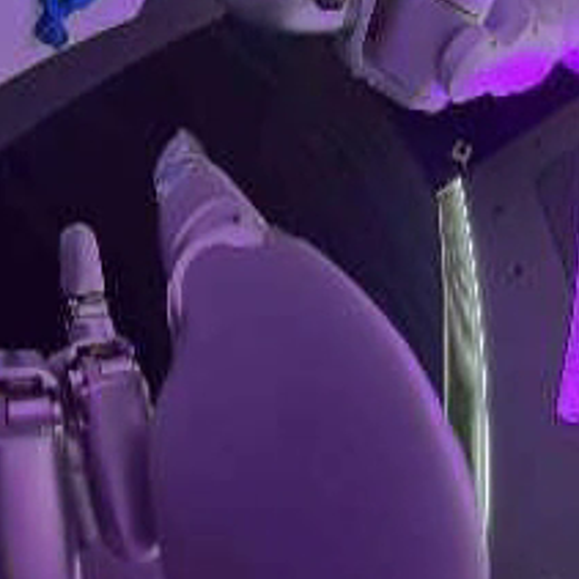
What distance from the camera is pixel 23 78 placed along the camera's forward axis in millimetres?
232

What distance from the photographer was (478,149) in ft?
8.812

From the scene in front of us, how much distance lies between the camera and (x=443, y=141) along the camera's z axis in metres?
2.657

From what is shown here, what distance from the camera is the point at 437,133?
8.654 ft
